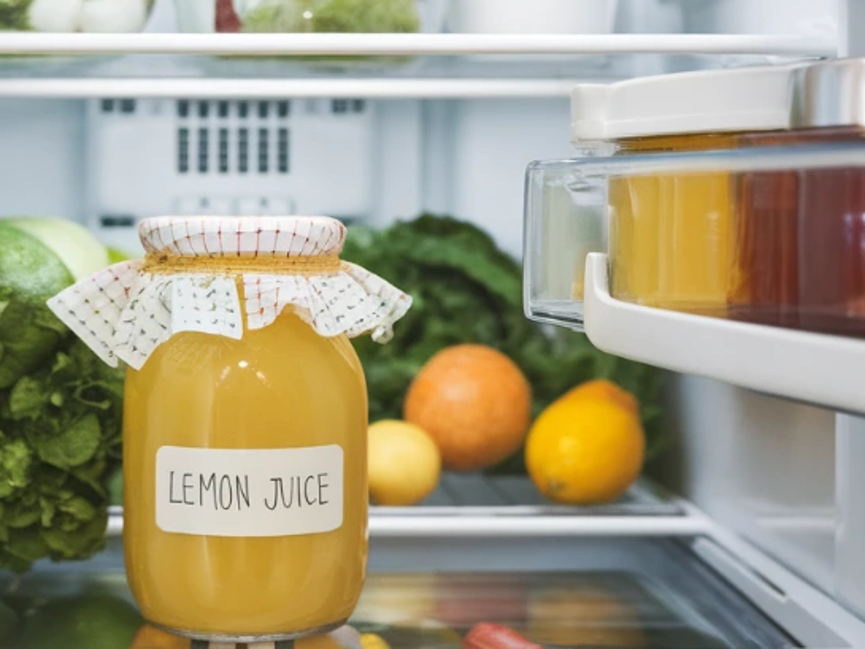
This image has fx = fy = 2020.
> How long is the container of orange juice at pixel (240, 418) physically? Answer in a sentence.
My estimate is 0.182m.
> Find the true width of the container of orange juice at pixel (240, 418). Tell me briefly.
Somewhere near 0.105m.
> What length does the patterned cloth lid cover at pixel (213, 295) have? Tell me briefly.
0.154m.
